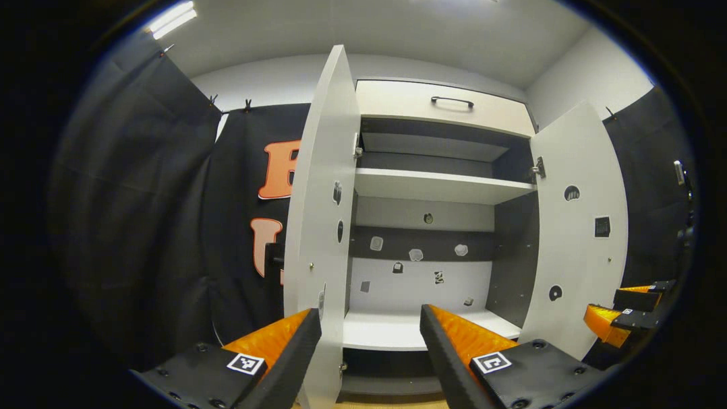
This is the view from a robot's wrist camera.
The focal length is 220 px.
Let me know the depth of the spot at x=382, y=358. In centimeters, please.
Around 50.1 centimeters
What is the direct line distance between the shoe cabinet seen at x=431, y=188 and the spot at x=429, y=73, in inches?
Around 49.9 inches
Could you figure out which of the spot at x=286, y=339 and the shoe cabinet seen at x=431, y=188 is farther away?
The shoe cabinet seen at x=431, y=188
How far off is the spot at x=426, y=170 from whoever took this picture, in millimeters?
Around 730 millimeters
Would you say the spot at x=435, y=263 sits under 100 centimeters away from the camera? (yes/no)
Yes
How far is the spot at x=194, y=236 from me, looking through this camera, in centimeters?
Around 72.3 centimeters
